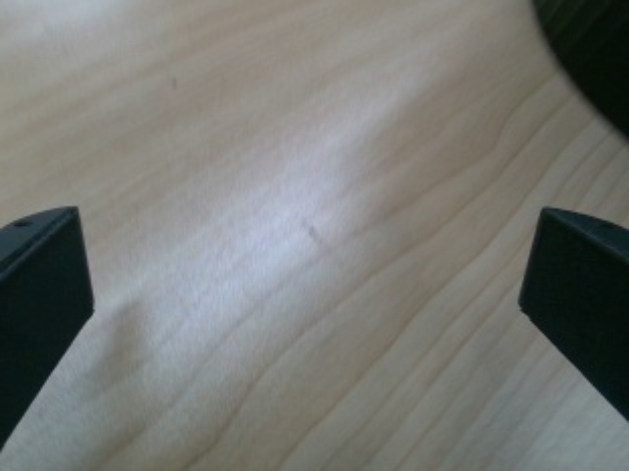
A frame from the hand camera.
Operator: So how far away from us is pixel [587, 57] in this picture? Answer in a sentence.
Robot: Along the camera's viewing axis, pixel [587, 57] is 17.5 centimeters out.
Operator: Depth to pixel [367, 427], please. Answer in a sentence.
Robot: The image puts pixel [367, 427] at a depth of 11.7 centimeters.
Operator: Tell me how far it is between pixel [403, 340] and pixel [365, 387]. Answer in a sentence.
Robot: A string stretched from pixel [403, 340] to pixel [365, 387] would measure 1.8 centimeters.
